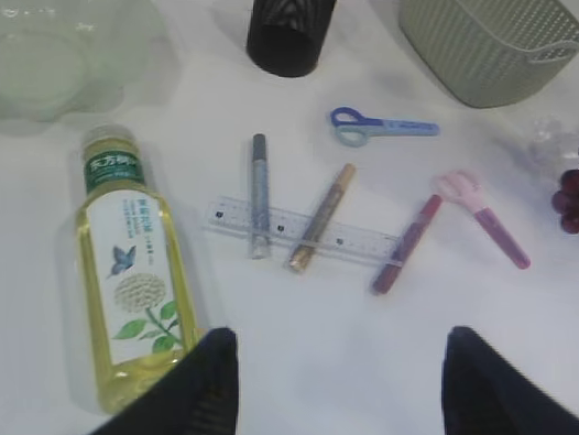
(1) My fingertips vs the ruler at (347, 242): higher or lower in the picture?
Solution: Lower
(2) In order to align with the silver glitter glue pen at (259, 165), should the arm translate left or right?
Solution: Left
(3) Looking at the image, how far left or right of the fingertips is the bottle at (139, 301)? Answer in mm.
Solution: 117 millimetres left
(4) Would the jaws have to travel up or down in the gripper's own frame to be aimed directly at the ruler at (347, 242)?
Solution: Down
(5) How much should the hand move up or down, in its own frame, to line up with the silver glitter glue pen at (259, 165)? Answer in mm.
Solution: 51 millimetres down
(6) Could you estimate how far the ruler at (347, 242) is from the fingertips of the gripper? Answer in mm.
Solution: Approximately 332 millimetres
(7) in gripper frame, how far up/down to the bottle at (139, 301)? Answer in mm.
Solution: 86 millimetres down
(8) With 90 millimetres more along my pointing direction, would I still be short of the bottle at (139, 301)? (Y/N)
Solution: Y
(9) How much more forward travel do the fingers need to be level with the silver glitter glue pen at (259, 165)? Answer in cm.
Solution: Approximately 35.8 centimetres
